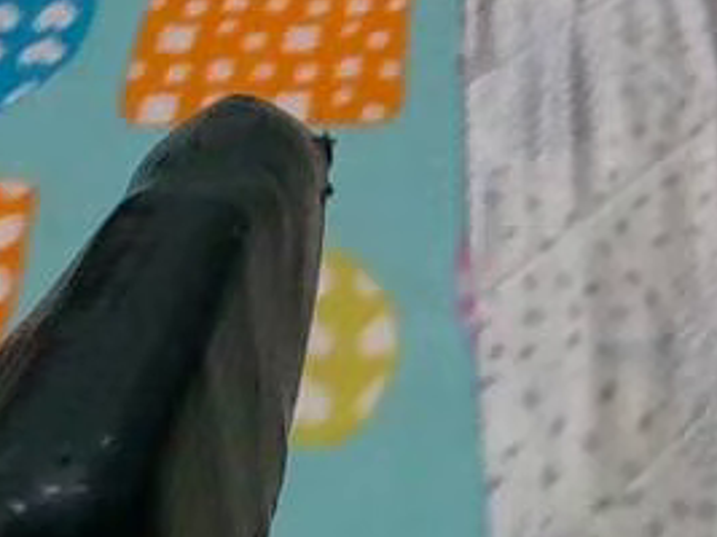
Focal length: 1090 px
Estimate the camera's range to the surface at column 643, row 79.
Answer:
~20.5 inches
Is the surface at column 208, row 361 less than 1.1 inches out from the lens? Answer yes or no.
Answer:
no
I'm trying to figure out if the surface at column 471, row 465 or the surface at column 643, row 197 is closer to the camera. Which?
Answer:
the surface at column 471, row 465
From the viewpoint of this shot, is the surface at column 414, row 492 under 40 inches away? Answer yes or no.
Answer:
yes
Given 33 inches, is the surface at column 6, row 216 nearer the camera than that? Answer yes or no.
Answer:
yes
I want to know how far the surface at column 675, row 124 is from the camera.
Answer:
~19.8 inches
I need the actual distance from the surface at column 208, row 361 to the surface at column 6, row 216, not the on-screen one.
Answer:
~17.7 inches
